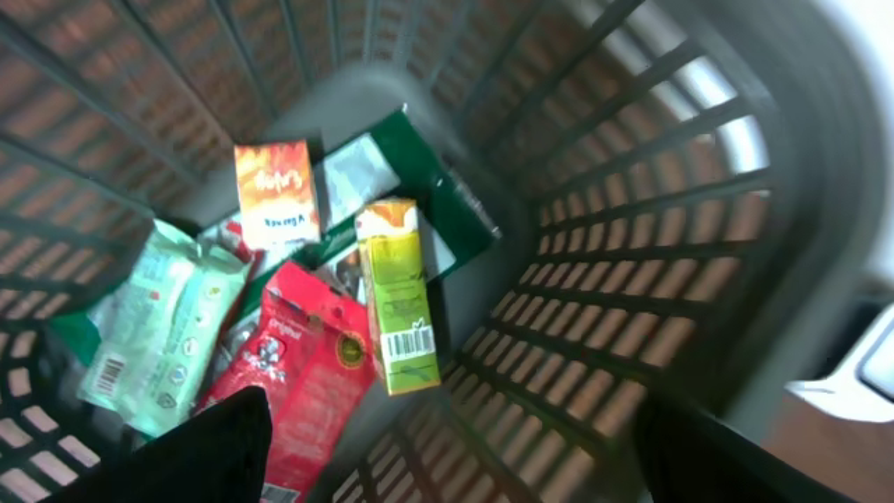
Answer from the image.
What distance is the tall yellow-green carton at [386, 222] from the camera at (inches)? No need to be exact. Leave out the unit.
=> 12
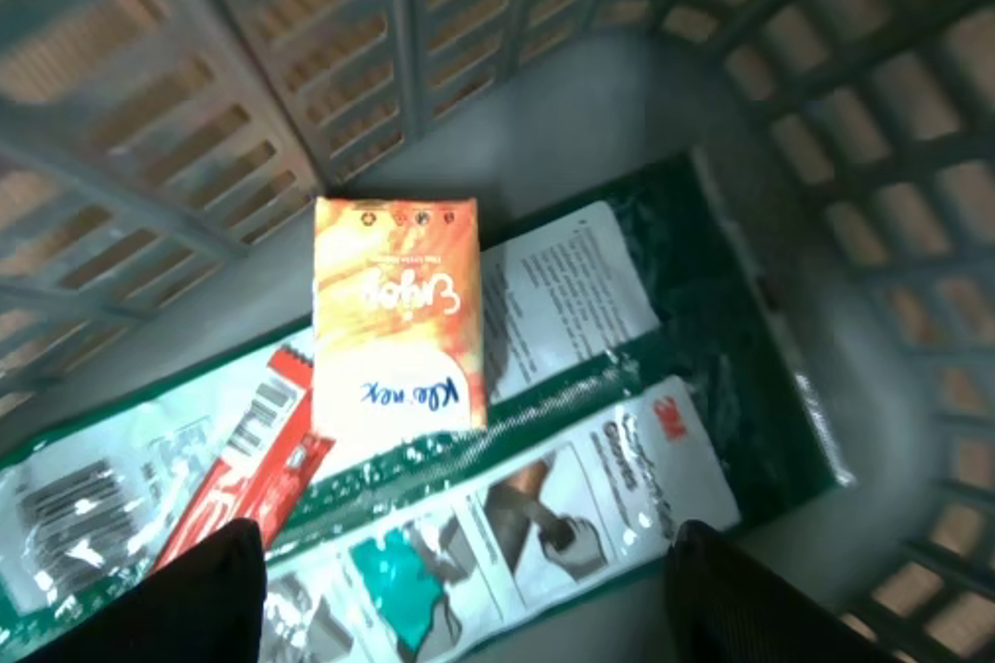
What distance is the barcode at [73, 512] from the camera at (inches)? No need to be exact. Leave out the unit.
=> 8
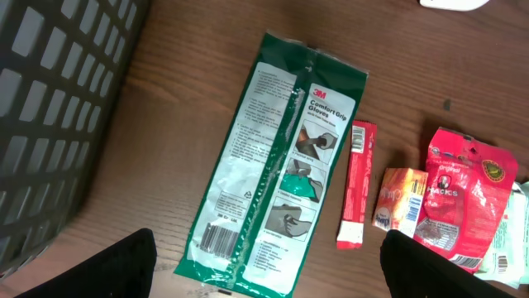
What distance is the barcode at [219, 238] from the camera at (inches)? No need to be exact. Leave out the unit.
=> 12
